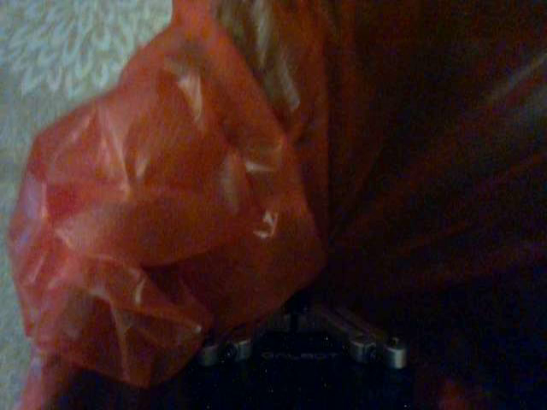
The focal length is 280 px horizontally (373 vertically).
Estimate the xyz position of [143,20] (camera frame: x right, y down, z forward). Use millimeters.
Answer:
(-212, -221, 435)

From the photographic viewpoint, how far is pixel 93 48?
1.399 ft

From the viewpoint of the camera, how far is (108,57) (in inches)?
16.55

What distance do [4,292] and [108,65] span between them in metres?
0.262

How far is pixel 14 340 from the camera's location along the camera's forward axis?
0.313 meters

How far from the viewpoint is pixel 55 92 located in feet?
1.338

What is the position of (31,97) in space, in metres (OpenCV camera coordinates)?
(-0.364, -0.122, 0.407)

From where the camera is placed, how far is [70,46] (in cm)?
42.9

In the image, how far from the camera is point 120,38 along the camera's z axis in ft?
1.407

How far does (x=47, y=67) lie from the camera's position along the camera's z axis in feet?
1.380

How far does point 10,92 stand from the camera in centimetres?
41.0

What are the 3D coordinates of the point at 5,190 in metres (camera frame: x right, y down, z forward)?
(-0.360, -0.017, 0.365)

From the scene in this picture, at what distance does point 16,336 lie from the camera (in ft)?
1.032
